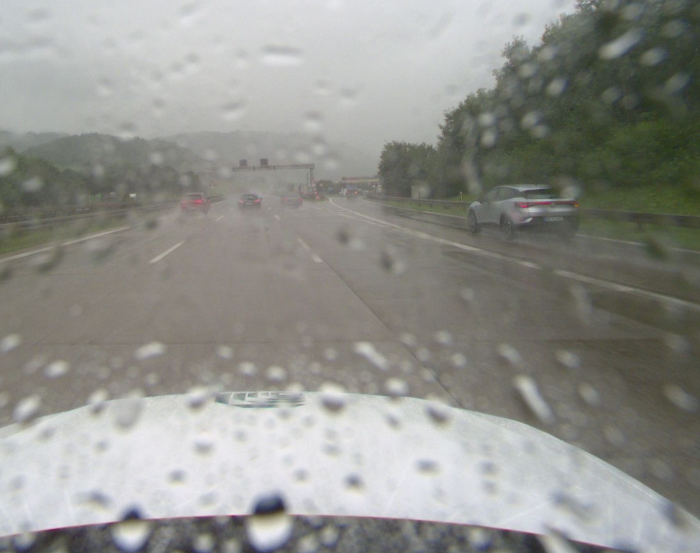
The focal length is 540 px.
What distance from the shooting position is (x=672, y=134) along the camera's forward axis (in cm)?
2451

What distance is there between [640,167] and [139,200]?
27.6m

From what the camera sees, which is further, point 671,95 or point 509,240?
point 671,95

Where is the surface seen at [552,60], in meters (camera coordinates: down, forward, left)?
(-15.06, 38.92, -13.78)

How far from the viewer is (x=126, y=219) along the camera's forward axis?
94.7 ft

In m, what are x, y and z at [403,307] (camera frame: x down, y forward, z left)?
(0.37, 7.67, -0.64)

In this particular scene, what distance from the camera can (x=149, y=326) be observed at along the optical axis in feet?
20.5

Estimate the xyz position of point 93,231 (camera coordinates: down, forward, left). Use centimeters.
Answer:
(-181, 2148, 1103)

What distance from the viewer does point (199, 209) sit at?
34840 millimetres

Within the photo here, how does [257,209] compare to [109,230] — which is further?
[257,209]

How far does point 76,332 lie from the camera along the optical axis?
5941 millimetres

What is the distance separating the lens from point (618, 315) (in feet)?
23.7

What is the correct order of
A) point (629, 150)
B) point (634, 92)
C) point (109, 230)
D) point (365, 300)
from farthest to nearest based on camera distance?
1. point (634, 92)
2. point (629, 150)
3. point (109, 230)
4. point (365, 300)

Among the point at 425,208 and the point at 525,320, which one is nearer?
the point at 525,320

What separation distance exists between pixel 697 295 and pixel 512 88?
1488 inches

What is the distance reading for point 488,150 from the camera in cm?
4658

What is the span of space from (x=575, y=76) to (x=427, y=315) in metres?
38.4

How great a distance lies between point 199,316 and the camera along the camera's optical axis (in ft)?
22.2

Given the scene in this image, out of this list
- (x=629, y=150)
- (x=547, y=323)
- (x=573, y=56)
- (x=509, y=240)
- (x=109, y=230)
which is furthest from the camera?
(x=573, y=56)

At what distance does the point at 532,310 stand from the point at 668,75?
33.4 meters

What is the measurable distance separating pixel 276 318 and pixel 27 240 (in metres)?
12.8

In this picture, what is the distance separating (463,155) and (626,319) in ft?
147

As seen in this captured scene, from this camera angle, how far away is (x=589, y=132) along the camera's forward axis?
29.0m
